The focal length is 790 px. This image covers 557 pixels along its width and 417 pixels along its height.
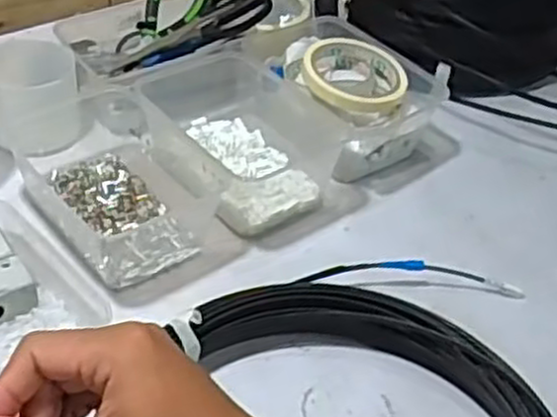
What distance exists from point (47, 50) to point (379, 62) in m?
0.31

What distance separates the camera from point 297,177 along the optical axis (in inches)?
26.40

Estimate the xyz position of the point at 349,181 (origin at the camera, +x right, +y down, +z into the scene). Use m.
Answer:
(0.063, -0.024, 0.708)

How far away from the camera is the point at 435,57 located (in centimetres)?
76.5

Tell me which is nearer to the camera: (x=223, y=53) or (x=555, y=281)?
(x=555, y=281)

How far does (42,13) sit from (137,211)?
492 mm

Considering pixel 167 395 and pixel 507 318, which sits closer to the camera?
pixel 167 395

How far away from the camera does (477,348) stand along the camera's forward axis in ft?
1.68

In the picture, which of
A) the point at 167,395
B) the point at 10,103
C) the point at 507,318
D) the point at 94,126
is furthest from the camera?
the point at 94,126

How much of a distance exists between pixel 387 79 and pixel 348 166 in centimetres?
8.9

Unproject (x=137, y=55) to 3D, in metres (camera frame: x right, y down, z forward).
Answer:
(-0.137, -0.148, 0.755)

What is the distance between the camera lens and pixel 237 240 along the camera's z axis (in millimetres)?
630

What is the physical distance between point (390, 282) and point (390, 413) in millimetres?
128

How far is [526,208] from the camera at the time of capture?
26.86 inches

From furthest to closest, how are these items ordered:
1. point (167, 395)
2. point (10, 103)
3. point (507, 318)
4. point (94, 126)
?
point (94, 126), point (10, 103), point (507, 318), point (167, 395)

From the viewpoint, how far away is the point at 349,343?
1.812ft

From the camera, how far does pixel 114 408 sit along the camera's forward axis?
12.83 inches

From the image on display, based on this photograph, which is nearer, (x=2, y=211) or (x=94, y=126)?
(x=2, y=211)

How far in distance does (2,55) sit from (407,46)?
387 mm

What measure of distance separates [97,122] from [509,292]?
1.317 ft

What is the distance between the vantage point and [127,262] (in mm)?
584

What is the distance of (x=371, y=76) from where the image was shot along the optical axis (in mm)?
730

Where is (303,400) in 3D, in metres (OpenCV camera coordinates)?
(0.016, 0.126, 0.519)
